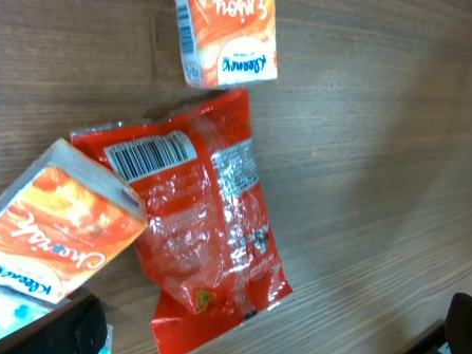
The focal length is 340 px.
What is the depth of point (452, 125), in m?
0.430
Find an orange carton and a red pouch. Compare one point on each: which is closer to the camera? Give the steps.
Orange carton: pixel (65, 218), depth ≈ 15.3 cm
Red pouch: pixel (183, 159), depth ≈ 18.9 cm
Comparison: 15.3 < 18.9
Closer to the camera: orange carton
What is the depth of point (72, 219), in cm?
15.4
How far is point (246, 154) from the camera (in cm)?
21.9
